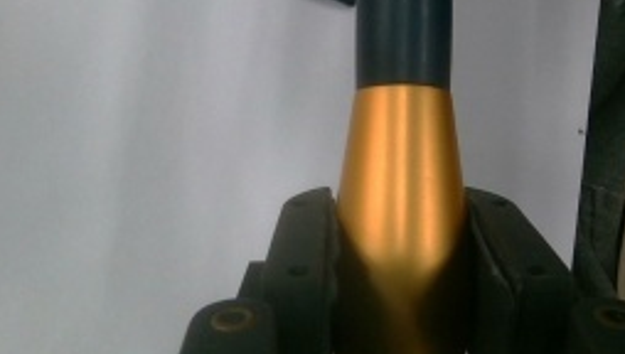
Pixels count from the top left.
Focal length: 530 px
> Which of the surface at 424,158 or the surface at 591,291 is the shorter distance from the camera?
surface at 424,158
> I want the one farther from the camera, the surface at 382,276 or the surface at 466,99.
surface at 466,99
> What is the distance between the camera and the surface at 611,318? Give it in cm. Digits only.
6
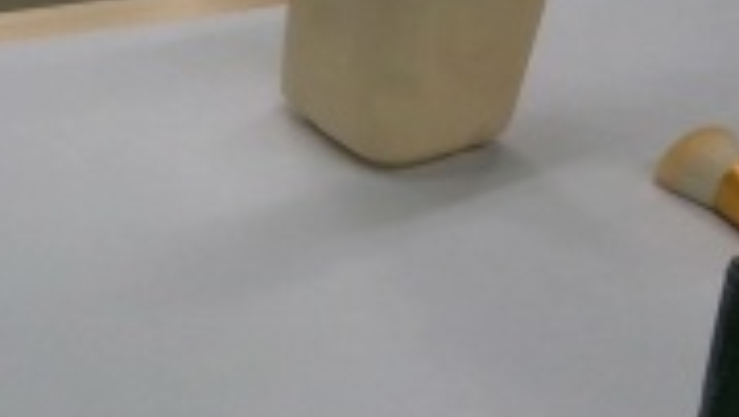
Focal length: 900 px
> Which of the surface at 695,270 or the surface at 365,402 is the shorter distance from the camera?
surface at 365,402
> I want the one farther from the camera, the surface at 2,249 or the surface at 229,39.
surface at 229,39
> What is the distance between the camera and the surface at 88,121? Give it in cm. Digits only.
36
